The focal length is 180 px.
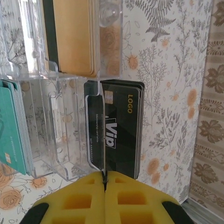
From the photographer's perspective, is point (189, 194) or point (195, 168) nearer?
point (195, 168)

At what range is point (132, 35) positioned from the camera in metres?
0.272

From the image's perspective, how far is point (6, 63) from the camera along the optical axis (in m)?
0.179

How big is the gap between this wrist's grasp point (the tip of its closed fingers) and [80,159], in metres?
0.189

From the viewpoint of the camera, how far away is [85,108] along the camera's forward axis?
0.163m

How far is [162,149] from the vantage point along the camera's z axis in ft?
1.343

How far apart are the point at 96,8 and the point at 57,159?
197 mm

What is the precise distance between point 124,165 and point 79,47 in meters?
0.108

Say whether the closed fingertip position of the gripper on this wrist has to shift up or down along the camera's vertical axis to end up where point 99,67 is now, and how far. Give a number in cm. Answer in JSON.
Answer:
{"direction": "up", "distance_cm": 6.9}

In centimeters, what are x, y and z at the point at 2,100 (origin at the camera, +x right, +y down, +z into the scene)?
(-9.4, -0.9, 15.1)

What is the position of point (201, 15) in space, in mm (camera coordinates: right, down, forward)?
(177, -191, 368)

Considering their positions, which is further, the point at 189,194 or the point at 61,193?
the point at 189,194

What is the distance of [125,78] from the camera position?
287 millimetres

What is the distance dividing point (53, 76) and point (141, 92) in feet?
0.252

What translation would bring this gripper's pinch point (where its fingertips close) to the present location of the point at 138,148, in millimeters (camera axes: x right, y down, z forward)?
(26, -4, 63)

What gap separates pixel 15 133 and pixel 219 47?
0.460 metres

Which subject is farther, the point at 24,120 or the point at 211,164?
the point at 211,164

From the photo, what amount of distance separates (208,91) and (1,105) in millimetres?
474

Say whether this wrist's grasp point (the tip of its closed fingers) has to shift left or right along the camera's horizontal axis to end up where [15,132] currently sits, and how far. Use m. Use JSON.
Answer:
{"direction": "left", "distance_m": 0.081}

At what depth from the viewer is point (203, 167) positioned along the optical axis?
21.81 inches

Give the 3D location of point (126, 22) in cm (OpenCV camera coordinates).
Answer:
(2.1, -12.8, 26.0)

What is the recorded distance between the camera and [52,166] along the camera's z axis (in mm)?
245

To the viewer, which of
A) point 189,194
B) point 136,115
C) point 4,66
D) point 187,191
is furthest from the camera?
point 189,194

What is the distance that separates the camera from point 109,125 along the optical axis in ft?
0.527

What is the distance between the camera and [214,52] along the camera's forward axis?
17.29 inches

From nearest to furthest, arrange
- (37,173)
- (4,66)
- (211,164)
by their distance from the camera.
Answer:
(4,66)
(37,173)
(211,164)

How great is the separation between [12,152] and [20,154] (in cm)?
1.3
